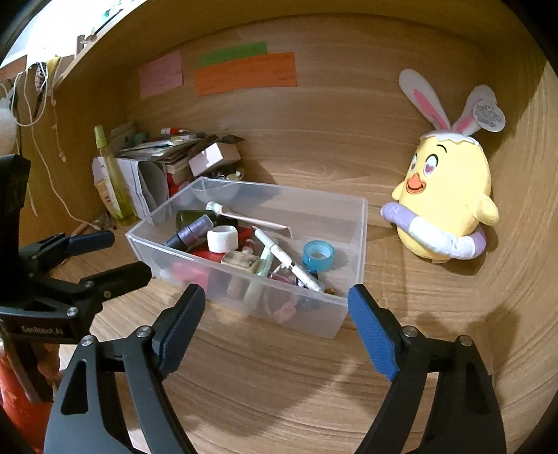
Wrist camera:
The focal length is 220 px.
farther of the white pen seen at column 309, row 281 and the blue tape roll seen at column 316, row 253	The blue tape roll.
the blue tape roll seen at column 316, row 253 to the white pen seen at column 309, row 281 straight line	60 mm.
the white tape roll seen at column 221, row 237 camera depth	255 mm.
width (the white tape roll seen at column 221, row 237)	39 mm.
